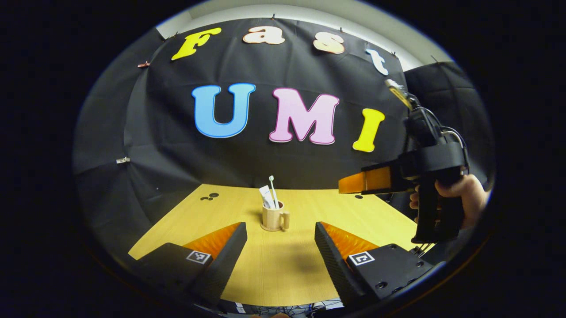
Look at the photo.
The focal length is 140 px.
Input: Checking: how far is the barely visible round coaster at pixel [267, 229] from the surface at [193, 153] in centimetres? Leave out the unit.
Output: 58
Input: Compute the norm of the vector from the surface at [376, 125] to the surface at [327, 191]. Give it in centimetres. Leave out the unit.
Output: 57
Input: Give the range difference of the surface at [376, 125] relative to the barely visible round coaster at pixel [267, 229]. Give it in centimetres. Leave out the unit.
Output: 27
